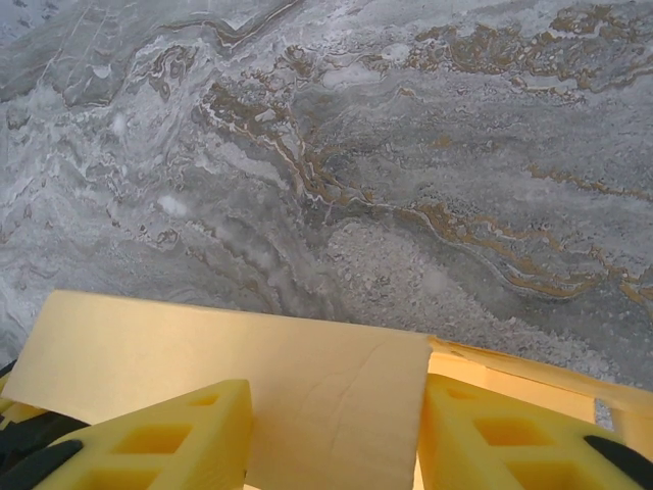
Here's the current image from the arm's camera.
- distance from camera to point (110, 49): 371 millimeters
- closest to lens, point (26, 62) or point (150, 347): point (150, 347)
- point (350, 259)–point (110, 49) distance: 325 millimeters
